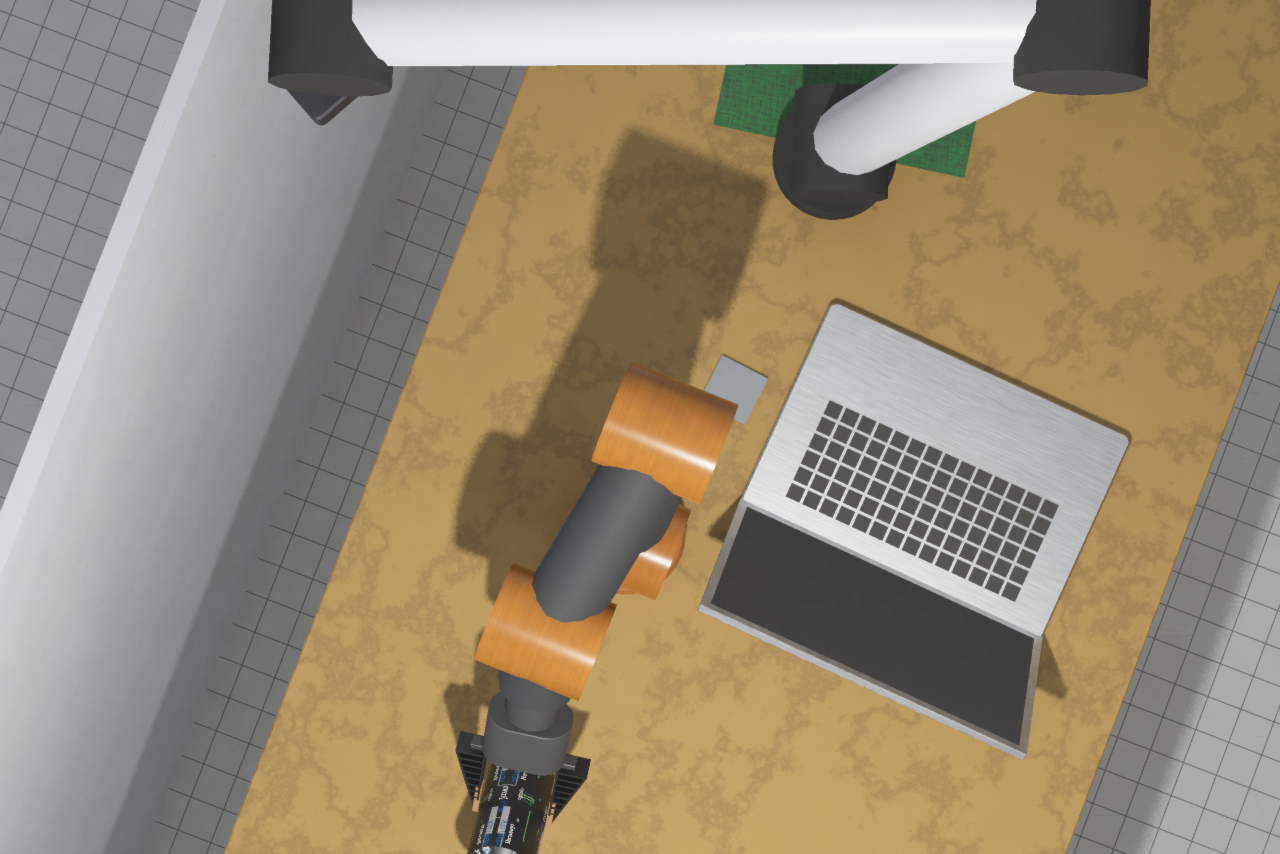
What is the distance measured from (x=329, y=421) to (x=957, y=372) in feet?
4.01

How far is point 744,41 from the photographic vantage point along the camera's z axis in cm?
169.9

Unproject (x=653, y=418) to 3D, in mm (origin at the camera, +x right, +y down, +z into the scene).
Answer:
(12, -7, 2013)

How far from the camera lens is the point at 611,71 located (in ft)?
7.95

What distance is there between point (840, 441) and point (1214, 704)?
46.44 inches

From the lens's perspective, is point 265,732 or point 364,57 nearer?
point 364,57

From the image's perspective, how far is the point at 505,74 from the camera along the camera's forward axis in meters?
3.35

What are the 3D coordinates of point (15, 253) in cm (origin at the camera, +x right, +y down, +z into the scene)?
(-91.0, -25.3, 334.5)

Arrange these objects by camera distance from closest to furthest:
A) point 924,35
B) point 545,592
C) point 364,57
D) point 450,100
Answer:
point 924,35 → point 364,57 → point 545,592 → point 450,100

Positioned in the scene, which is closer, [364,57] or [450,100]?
[364,57]

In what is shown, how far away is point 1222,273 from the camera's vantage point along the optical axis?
2.42m

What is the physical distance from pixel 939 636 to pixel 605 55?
0.83 meters

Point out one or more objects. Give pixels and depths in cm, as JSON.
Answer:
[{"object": "jar", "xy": [511, 812], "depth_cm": 226.3}]

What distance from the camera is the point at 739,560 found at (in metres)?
2.30

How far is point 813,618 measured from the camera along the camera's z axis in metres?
2.26

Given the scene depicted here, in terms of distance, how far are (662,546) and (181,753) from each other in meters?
1.35

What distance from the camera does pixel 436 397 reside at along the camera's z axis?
241.2 centimetres

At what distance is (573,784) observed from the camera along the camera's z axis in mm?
2247
